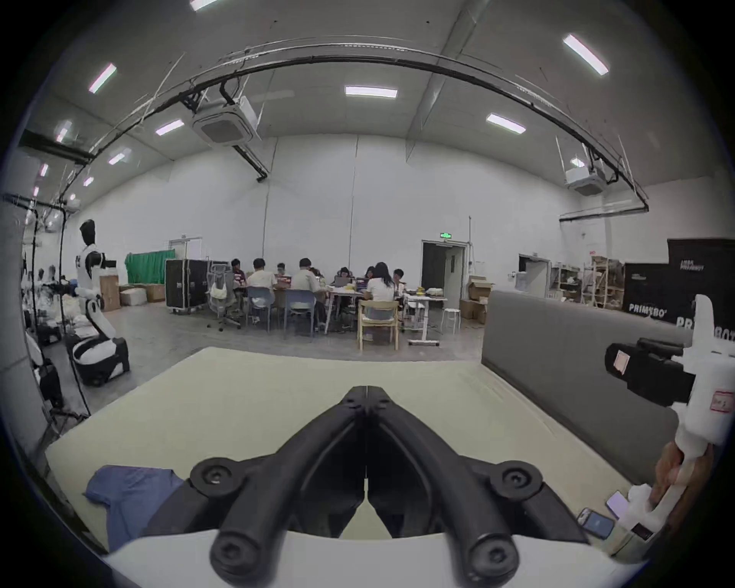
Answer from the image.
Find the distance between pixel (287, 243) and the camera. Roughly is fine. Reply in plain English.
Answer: Somewhere near 6.0 m.
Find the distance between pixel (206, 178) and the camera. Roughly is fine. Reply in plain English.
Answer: Somewhere near 5.6 m.
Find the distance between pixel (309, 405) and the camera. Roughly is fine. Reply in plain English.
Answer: Somewhere near 0.8 m.
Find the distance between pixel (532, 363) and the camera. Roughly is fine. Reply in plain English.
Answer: Somewhere near 0.9 m.
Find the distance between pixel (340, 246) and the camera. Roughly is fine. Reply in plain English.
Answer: Somewhere near 6.1 m.
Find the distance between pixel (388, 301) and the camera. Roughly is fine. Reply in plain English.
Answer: Somewhere near 3.0 m.
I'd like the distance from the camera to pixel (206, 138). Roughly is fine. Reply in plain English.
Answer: Depth: 2.4 m.
